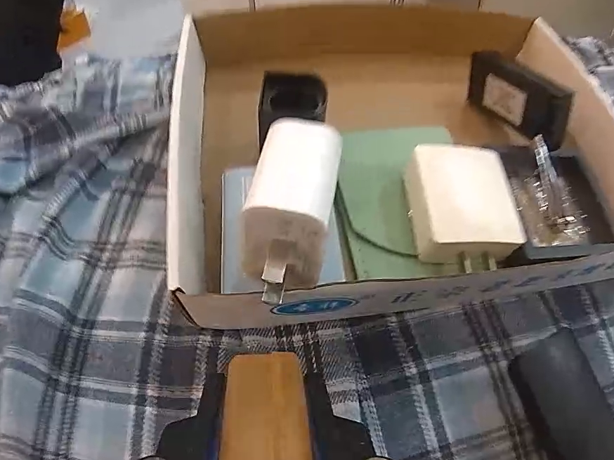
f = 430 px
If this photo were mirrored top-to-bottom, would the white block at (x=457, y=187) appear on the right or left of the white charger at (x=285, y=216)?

right

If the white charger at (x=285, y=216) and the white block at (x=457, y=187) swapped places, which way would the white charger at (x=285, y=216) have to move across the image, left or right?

right

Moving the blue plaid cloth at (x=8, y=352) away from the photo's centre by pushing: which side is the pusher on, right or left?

right

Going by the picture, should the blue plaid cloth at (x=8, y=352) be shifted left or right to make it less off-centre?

right

